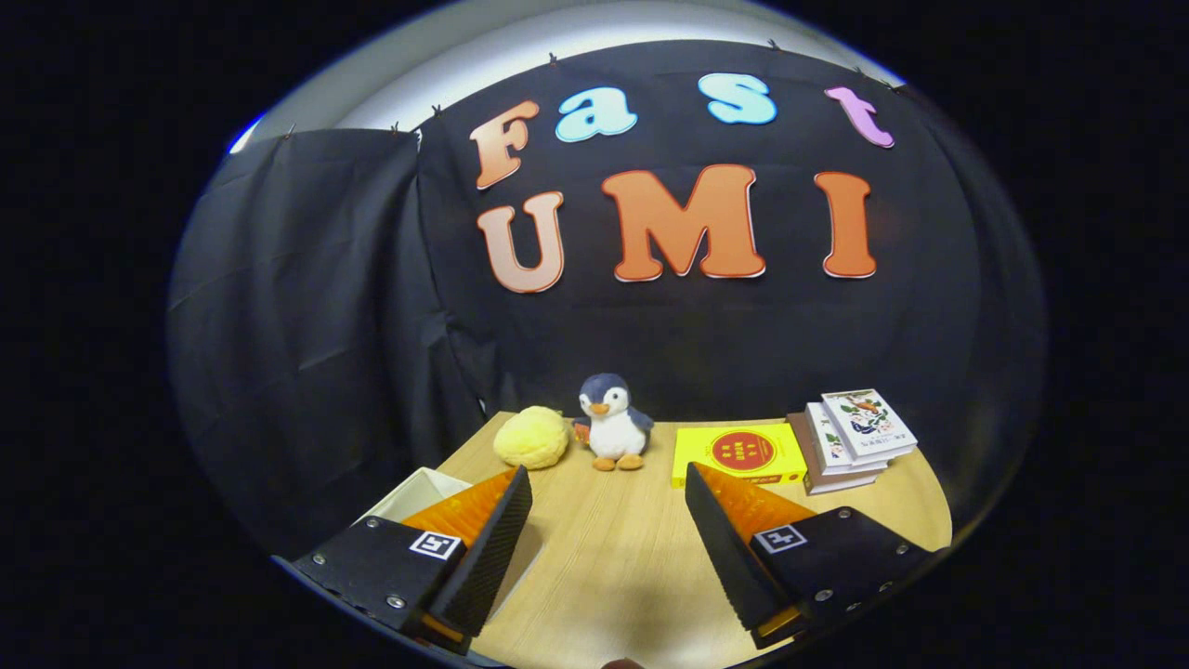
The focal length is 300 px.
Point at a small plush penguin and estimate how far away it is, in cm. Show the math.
Location: (613, 421)
Opposite edges: (589, 427), (647, 415)
Size in pixels = sqrt((647 - 589)^2 + (427 - 415)^2) = 59 px
Physical size ≈ 12.5 cm
Distance from the camera = focal length * physical size / size in pixels = 300 * 12.5 / 59 = 63.6 cm
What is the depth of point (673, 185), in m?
0.603
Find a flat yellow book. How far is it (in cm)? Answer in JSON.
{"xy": [739, 453], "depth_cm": 51.7}
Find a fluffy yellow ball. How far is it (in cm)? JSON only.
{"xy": [530, 436], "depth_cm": 60.1}
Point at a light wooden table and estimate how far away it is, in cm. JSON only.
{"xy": [603, 568], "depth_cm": 34.7}
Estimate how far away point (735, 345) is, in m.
0.698
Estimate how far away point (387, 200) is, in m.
0.781
